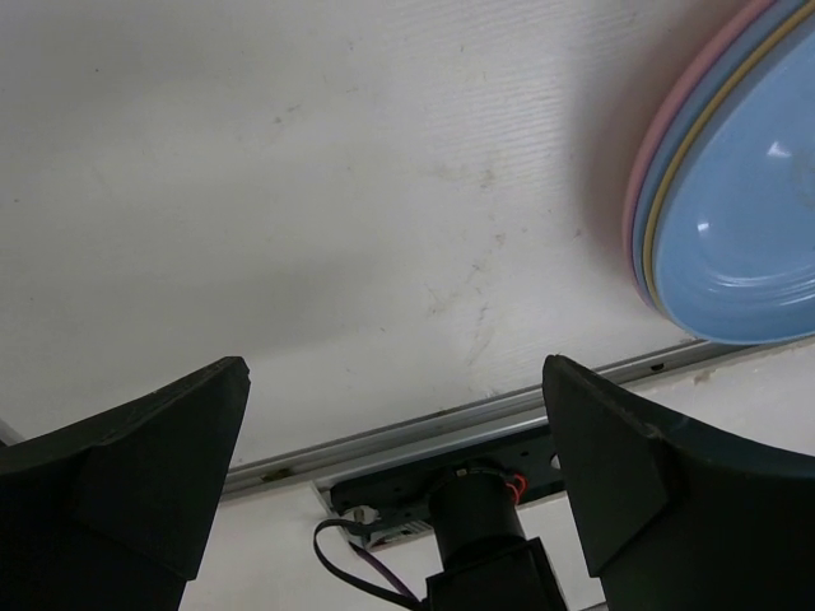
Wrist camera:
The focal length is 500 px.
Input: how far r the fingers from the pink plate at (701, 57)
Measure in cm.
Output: about 17.2 centimetres
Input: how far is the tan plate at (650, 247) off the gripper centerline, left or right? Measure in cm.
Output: right by 11.5 centimetres
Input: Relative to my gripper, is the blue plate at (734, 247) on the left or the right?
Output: right
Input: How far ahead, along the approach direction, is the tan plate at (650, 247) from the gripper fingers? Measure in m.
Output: about 0.083 metres
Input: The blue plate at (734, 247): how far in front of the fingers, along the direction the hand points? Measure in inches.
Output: about 4.0 inches
